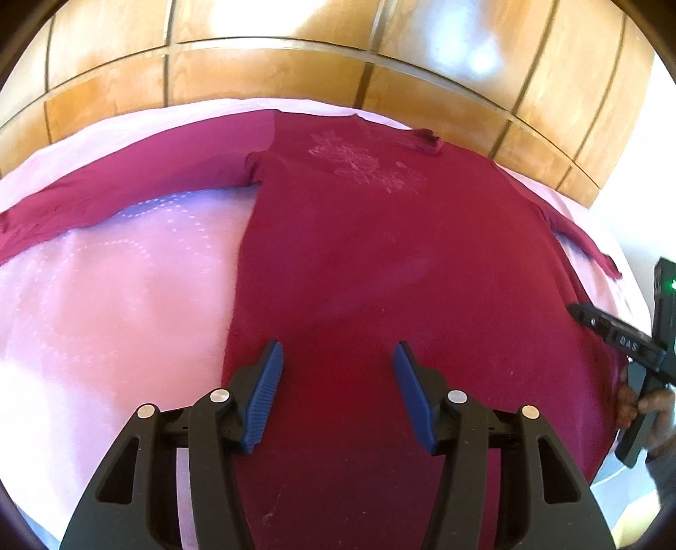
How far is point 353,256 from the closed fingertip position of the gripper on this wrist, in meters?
0.063

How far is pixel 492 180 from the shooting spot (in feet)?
1.068

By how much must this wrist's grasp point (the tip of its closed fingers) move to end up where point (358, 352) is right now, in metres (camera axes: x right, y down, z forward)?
(0.011, 0.002, 0.002)

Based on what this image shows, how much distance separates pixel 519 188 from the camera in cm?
35.0

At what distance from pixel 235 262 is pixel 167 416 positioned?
11.0cm

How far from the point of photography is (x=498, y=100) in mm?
431

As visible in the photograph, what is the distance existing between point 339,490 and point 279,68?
58.8 centimetres

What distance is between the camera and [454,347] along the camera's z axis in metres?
0.140

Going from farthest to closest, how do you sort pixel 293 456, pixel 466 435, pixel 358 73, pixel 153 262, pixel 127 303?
1. pixel 358 73
2. pixel 153 262
3. pixel 127 303
4. pixel 293 456
5. pixel 466 435

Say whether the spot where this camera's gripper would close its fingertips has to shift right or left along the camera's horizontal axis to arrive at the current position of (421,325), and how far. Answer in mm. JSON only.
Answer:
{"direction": "right", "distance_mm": 50}

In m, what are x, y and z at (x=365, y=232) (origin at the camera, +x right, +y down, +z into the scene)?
(0.020, -0.035, 0.183)

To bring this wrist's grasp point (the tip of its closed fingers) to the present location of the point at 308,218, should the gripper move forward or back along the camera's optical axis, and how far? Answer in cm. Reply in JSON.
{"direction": "forward", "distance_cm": 4.7}

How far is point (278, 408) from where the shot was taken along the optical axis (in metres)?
0.111

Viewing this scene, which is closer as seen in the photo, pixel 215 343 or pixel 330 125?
pixel 215 343

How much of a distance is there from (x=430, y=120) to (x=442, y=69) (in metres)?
0.133

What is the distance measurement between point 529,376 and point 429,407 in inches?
5.02

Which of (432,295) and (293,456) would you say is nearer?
(293,456)

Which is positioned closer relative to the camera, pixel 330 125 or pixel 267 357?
pixel 267 357

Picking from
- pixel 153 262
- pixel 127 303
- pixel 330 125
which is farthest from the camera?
pixel 330 125

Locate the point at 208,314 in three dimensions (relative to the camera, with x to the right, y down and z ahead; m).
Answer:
(-0.073, 0.018, 0.134)

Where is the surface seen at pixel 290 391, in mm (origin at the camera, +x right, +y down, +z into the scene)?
(-23, 53, 117)

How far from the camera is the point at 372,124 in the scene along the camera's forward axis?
13.66 inches

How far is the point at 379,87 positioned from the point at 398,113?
0.250 feet

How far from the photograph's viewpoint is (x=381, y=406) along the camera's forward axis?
119 mm

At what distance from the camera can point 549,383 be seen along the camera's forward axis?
135 mm

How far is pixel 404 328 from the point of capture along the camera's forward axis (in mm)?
142

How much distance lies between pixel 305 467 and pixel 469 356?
11.0cm
